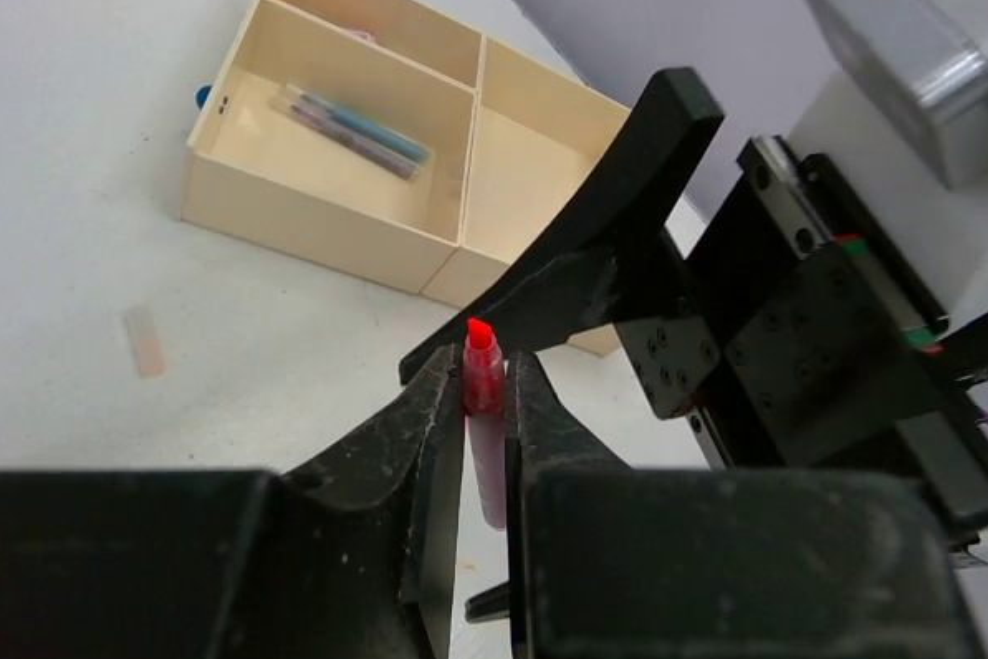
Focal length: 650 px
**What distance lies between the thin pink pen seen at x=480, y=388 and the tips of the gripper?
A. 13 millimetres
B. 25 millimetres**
A.

